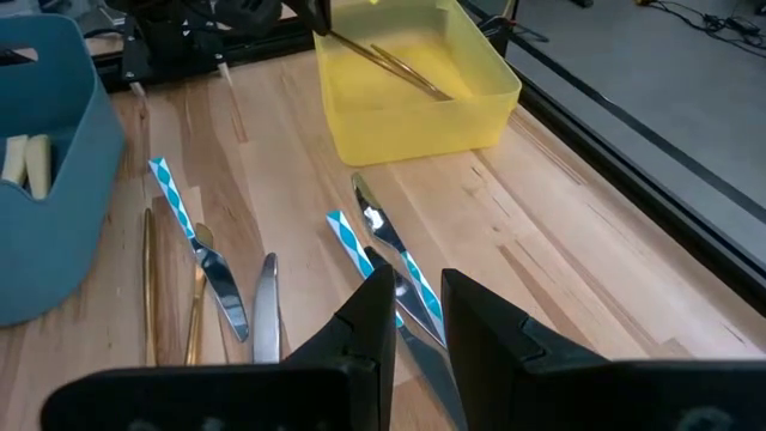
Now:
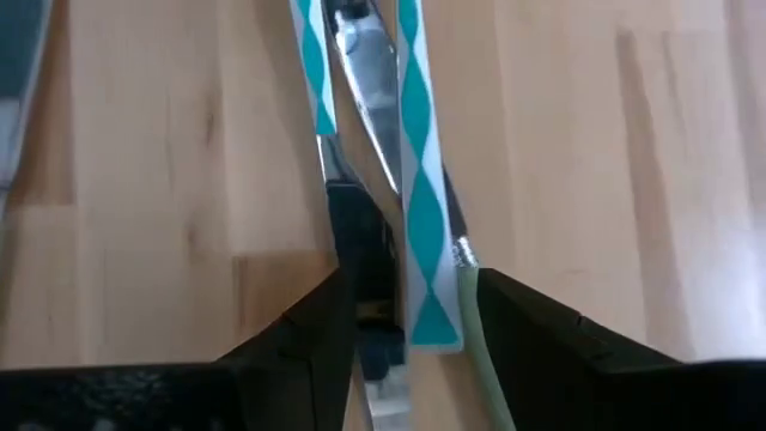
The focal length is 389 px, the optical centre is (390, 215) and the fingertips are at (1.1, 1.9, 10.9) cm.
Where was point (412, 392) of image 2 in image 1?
out of view
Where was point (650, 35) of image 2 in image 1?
[510, 243]
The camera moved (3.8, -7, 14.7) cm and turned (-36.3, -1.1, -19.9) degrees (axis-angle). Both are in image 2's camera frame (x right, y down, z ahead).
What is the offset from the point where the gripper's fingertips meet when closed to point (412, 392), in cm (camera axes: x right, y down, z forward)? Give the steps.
Same point in image 1: out of view, so can't triangulate
Estimated depth ≈ 11.9 cm
Right of the camera = (x − centre x) × depth ÷ focal length = (412 − 390) × 11.9 ÷ 389 = 0.7 cm
Down from the camera = (y − centre y) × depth ÷ focal length = (392 − 215) × 11.9 ÷ 389 = 5.4 cm
From the fingertips = (right, down, depth) − fingertips = (0.7, 5.4, 11.9) − (1.1, 1.9, 10.9) = (-0.4, 3.5, 1.0) cm
Between the fingers? no
